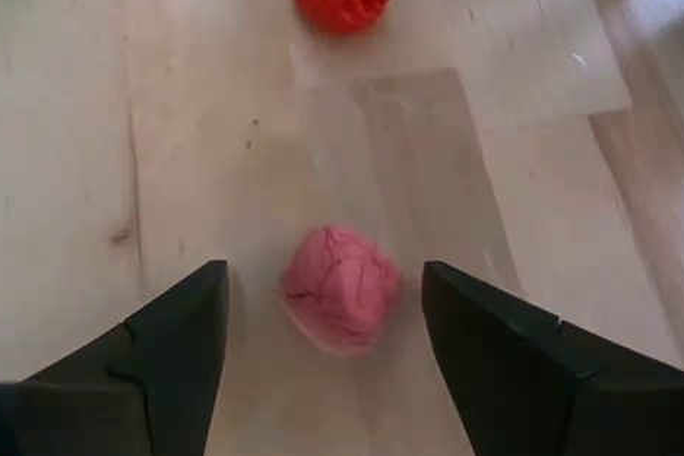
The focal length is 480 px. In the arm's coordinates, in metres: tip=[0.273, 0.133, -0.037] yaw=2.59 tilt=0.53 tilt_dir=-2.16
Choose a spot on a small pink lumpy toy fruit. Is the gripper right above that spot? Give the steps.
Small pink lumpy toy fruit: pixel (338, 290)
Where the gripper would land: (340, 281)
Error right in the picture ≈ -0.003 m
Error up in the picture ≈ -0.002 m
Picture right, in the arm's axes = (cos(yaw), sin(yaw)) = (cos(2.59), sin(2.59)) = (-0.852, 0.524)
Picture up, in the arm's axes = (-sin(yaw), cos(yaw)) = (-0.524, -0.852)
Move = error right × picture right + error up × picture up = -0.003 × (-0.852, 0.524) + (-0.002) × (-0.524, -0.852) = (0.004, 0.000) m
New position = tip + move = (0.273, 0.133) + (0.004, 0.000) = (0.277, 0.133) m
Length of the move = √(0.004² + 0.000²) = 0.004 m
Lined up (within 0.02 m)? 0.004 < 0.02, so yes
